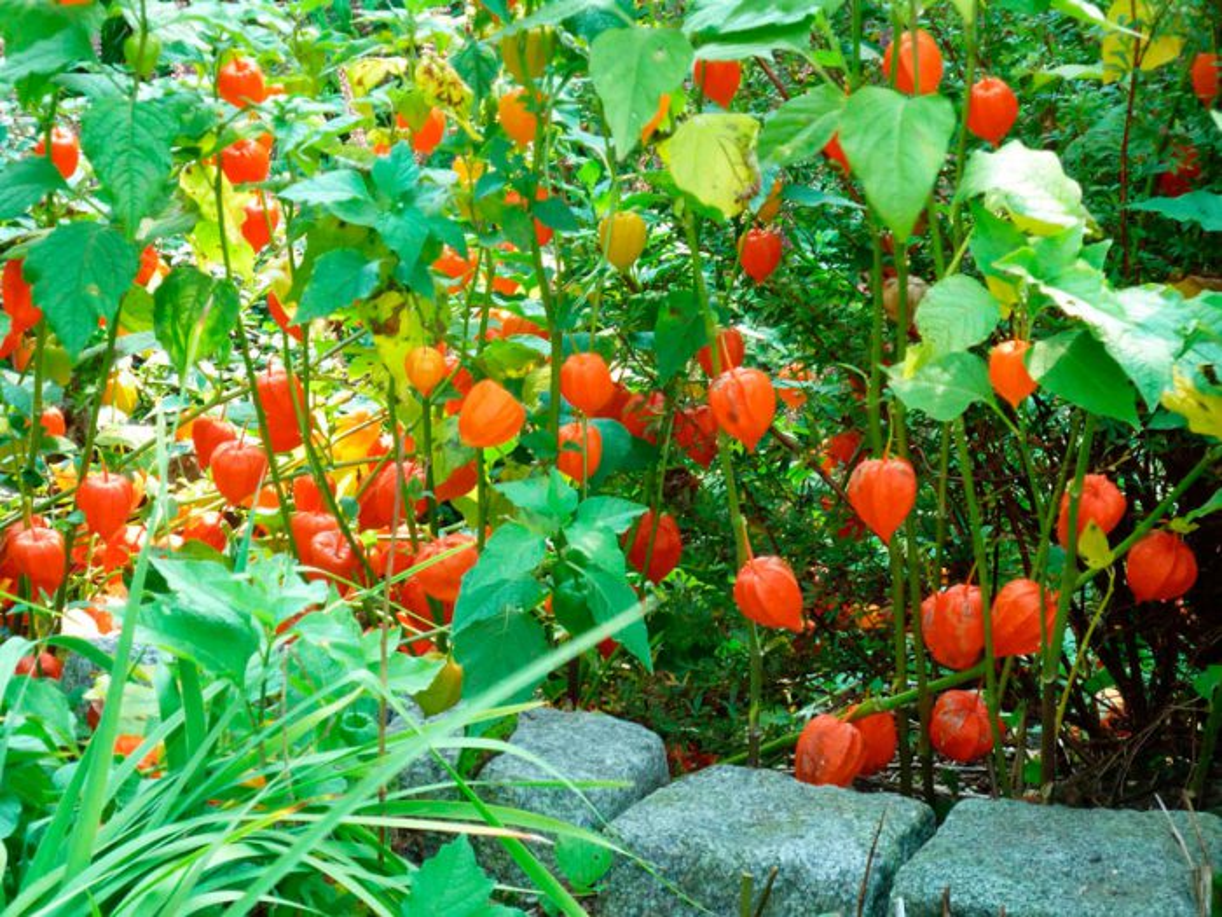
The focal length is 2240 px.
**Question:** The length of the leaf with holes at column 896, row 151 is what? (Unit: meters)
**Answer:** Approx. 0.09 metres.

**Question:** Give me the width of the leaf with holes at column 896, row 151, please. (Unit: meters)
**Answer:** Approx. 0.06 metres.

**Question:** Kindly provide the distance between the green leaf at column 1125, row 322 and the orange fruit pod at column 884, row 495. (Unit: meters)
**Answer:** Approx. 0.21 metres.

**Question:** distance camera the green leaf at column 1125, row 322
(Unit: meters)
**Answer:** Approx. 1.31 metres.

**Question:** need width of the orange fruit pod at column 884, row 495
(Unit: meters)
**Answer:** Approx. 0.04 metres.

